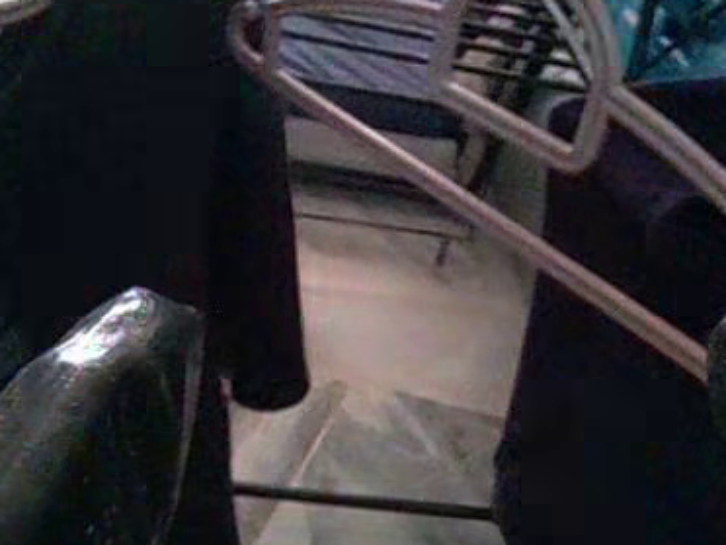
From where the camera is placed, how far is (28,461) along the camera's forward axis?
0.065 metres

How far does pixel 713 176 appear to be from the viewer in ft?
0.829

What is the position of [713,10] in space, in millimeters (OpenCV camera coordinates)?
(400, -299, 885)

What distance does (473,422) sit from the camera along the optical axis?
112.1 cm

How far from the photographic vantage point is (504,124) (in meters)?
0.283

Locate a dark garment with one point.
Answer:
[689, 307]

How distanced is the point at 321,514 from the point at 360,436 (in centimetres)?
14.0

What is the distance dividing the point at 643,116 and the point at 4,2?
8.35 inches

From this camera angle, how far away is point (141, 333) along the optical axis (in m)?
0.085

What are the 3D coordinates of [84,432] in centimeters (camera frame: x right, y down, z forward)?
(-2.4, 1.4, 7.0)

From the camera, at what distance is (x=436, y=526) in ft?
3.187

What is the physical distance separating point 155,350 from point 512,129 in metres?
0.221

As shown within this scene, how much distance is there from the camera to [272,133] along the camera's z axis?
0.423 metres

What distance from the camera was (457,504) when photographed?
96.0 cm

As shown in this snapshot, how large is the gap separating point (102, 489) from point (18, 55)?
0.803ft

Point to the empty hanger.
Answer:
(553, 34)
